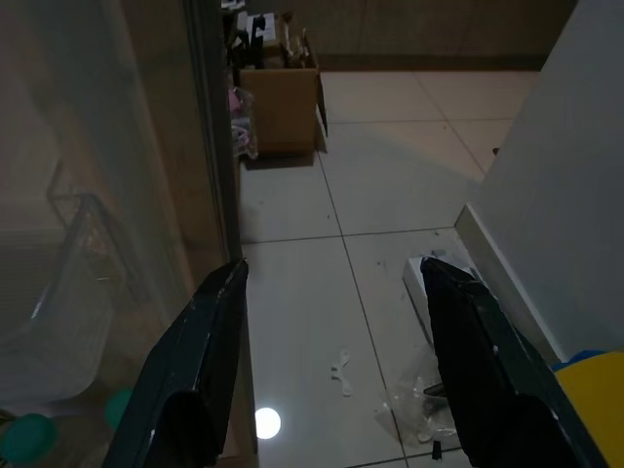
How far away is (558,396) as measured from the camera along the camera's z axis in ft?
0.211

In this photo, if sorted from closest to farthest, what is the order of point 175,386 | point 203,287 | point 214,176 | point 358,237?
point 175,386, point 203,287, point 214,176, point 358,237

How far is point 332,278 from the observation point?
3.102ft

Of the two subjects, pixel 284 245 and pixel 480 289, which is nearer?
pixel 480 289

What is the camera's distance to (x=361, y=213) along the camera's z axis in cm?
109.0

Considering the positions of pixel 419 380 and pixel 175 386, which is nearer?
pixel 175 386

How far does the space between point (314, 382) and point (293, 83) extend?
71.1cm

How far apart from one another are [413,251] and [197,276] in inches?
33.56

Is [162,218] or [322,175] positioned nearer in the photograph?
[162,218]

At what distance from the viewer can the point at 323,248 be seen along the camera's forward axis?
3.282 feet

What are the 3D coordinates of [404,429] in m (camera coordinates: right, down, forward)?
(0.170, 0.373, 0.738)

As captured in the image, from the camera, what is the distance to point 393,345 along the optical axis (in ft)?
2.791

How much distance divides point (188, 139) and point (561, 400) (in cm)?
14.8

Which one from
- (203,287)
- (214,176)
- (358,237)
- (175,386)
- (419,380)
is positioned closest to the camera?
(175,386)

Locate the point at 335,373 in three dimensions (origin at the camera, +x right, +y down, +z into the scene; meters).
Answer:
(0.046, 0.290, 0.799)

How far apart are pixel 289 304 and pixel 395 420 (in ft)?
1.050

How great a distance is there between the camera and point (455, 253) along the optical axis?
3.334 ft

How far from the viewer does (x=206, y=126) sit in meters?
0.160

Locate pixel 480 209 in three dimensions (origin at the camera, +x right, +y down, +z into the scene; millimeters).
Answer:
(405, -51, 962)

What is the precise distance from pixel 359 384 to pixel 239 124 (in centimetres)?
55.8

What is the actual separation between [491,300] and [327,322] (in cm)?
81.3

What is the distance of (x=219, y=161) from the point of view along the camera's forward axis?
6.94 inches

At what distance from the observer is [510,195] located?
0.858 metres
